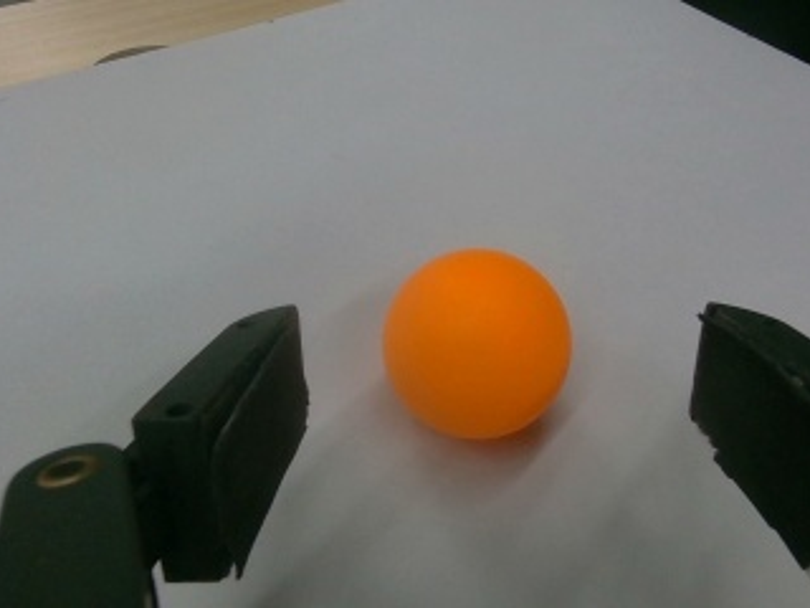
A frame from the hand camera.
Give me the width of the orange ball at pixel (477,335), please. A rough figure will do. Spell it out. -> four centimetres
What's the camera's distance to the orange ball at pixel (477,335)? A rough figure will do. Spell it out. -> ten centimetres
